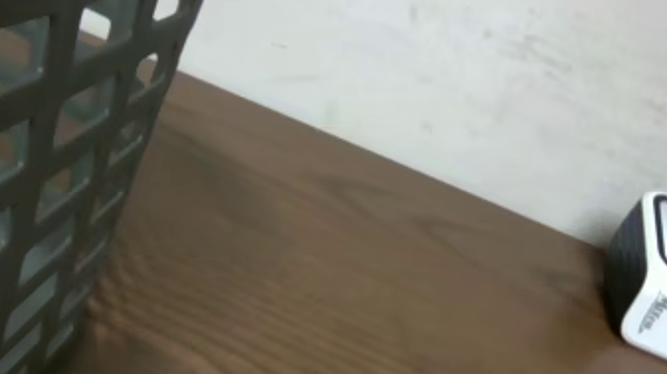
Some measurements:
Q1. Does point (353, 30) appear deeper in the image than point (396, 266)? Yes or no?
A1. Yes

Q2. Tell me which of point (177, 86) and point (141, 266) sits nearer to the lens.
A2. Point (141, 266)

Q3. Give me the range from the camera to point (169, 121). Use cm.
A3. Around 52.2 centimeters

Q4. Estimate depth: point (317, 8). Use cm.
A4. Around 57.3 centimeters

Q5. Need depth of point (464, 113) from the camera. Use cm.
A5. Around 59.1 centimeters

